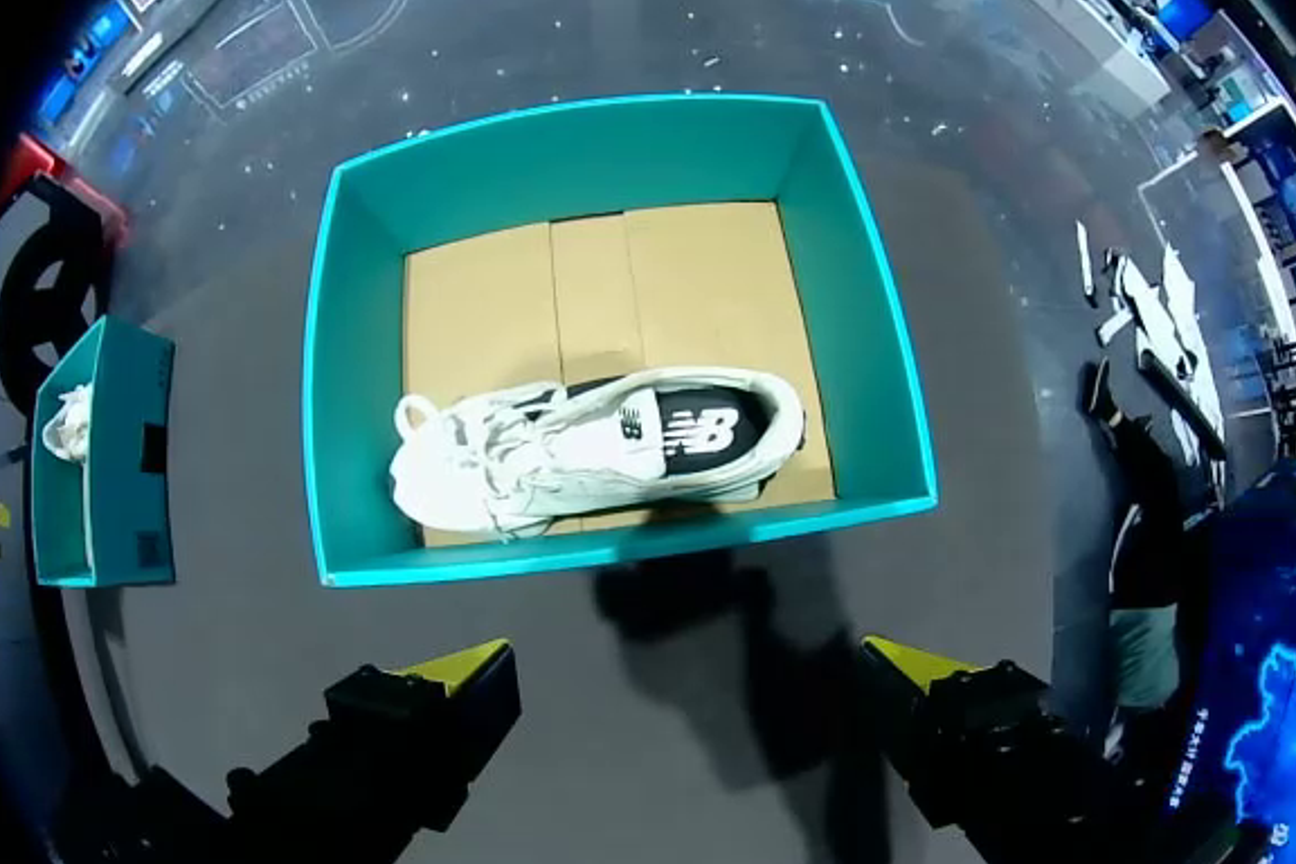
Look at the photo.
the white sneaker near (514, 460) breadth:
0.071 metres
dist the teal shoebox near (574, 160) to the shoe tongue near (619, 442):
0.230 metres
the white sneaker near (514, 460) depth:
0.280 metres
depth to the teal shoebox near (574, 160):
0.301 metres
